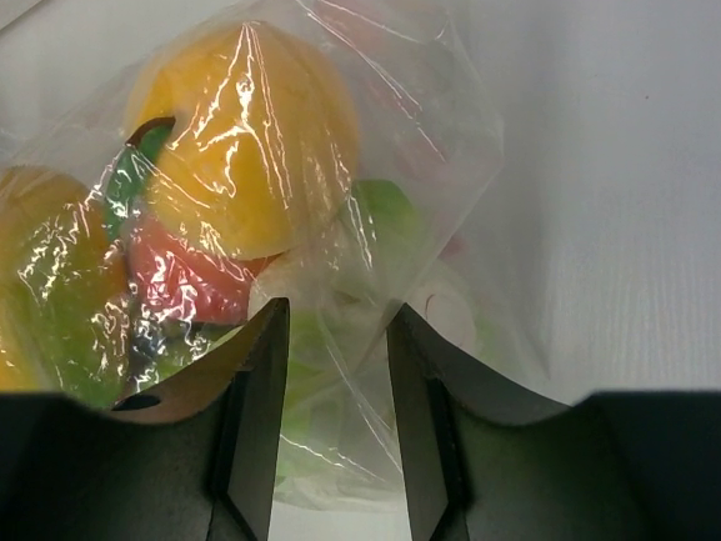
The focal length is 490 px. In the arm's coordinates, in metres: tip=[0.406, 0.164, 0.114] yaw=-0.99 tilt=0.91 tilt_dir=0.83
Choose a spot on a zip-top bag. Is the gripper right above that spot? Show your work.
Zip-top bag: at (251, 105)
Spot straight below the gripper: (355, 302)
Gap right in the picture ≈ -0.025 m
Gap up in the picture ≈ 0.063 m
Picture right, in the arm's axes = (cos(yaw), sin(yaw)) = (cos(-0.99), sin(-0.99)) = (0.549, -0.836)
Picture up, in the arm's axes = (-sin(yaw), cos(yaw)) = (0.836, 0.549)
Move = gap right × picture right + gap up × picture up = -0.025 × (0.549, -0.836) + 0.063 × (0.836, 0.549) = (0.039, 0.055) m
Target = tip + move = (0.406, 0.164) + (0.039, 0.055) = (0.445, 0.219) m
Distance to move = √(0.039² + 0.055²) = 0.067 m
Lined up (within 0.02 m)? 0.067 ≥ 0.02, so no
